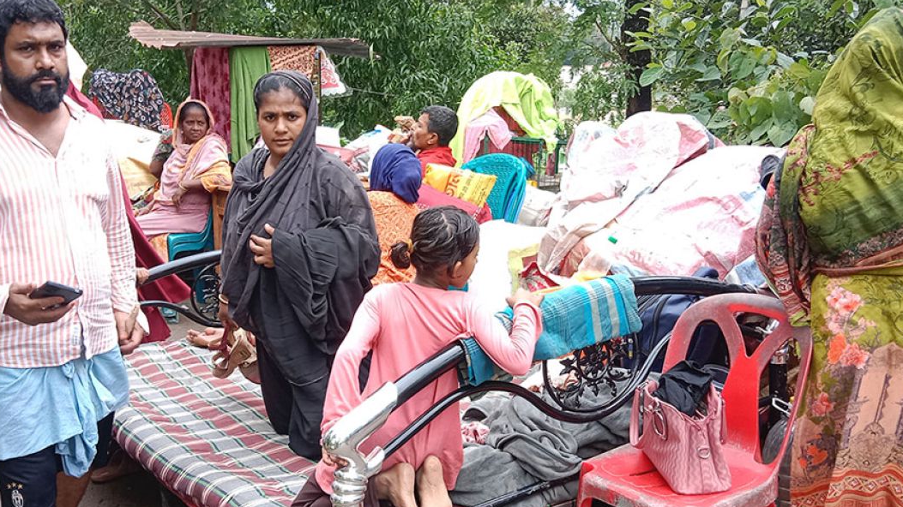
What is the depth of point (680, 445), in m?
2.340
